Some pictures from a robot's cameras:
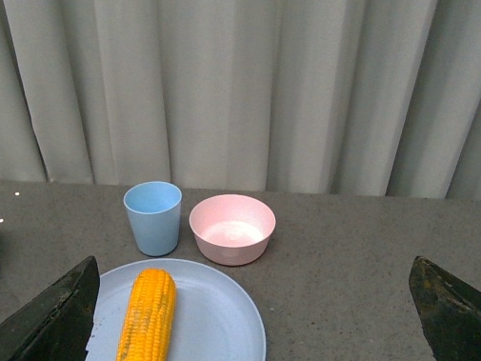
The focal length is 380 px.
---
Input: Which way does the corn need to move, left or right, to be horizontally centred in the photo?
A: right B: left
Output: A
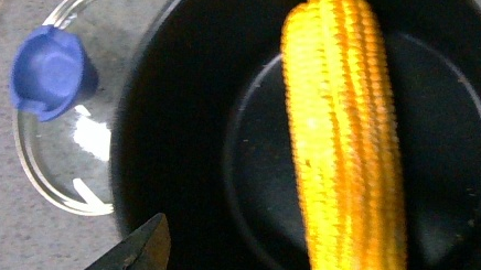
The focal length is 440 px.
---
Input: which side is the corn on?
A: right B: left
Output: A
